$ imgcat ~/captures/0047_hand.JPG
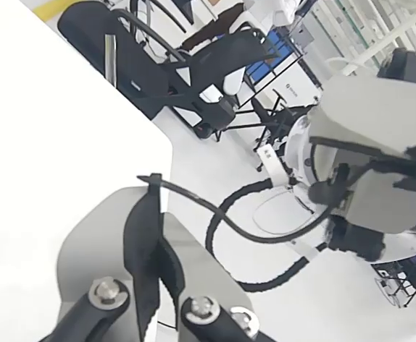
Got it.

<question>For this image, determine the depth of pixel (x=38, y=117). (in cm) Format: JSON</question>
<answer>{"result_cm": 43.4}</answer>
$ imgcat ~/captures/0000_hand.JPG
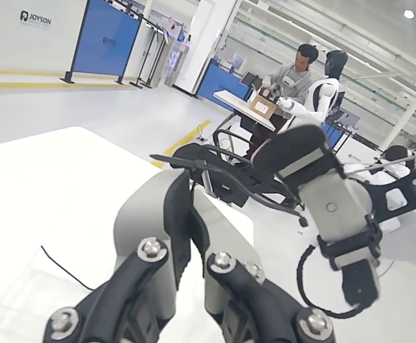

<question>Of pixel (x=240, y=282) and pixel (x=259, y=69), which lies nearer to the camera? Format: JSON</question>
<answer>{"result": "pixel (x=240, y=282)"}</answer>
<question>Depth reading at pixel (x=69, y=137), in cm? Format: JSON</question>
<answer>{"result_cm": 68.2}</answer>
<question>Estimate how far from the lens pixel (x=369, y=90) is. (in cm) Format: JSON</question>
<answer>{"result_cm": 559.3}</answer>
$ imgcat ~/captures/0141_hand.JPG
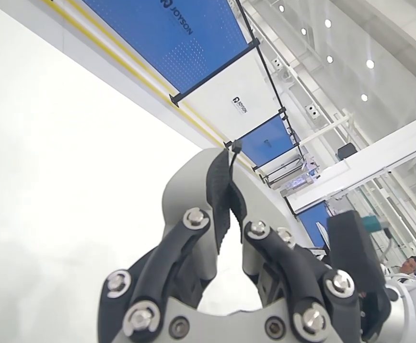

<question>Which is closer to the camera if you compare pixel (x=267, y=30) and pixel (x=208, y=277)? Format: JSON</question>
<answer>{"result": "pixel (x=208, y=277)"}</answer>
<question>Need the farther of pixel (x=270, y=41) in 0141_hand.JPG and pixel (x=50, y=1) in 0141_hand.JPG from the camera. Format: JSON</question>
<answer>{"result": "pixel (x=270, y=41) in 0141_hand.JPG"}</answer>
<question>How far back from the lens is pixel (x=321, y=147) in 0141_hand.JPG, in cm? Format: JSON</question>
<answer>{"result_cm": 575.5}</answer>
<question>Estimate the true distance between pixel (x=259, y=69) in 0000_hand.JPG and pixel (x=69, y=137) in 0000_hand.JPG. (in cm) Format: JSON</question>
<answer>{"result_cm": 588.8}</answer>
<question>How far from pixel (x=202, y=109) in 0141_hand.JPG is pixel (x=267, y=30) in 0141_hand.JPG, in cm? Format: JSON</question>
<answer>{"result_cm": 507.6}</answer>
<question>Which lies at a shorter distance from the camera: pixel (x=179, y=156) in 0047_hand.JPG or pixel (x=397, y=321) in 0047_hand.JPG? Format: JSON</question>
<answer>{"result": "pixel (x=179, y=156) in 0047_hand.JPG"}</answer>
